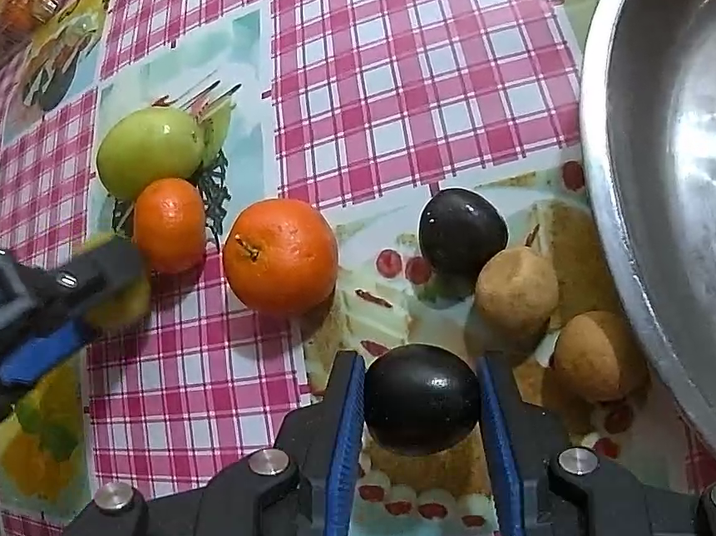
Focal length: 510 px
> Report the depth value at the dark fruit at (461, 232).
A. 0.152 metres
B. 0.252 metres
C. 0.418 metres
A
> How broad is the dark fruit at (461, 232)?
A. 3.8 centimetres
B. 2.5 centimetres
B
